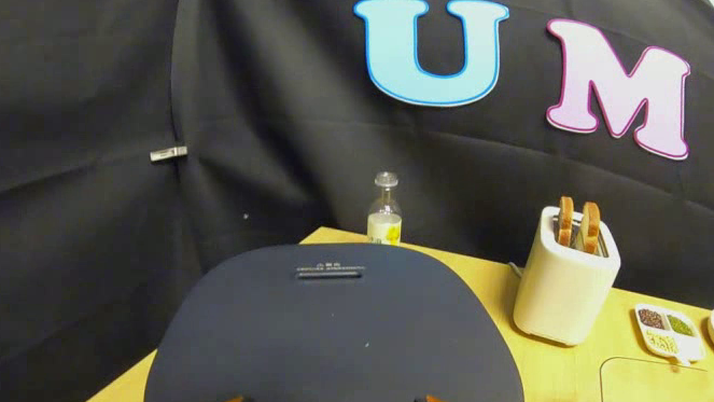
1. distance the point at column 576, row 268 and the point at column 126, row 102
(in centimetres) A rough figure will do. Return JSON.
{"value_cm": 102}
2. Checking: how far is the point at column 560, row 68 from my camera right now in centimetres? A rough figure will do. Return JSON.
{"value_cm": 58}
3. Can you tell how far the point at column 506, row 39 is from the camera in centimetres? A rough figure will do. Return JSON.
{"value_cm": 61}
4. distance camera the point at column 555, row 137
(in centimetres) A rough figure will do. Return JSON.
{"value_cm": 63}
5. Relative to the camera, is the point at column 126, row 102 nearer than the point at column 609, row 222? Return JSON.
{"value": false}
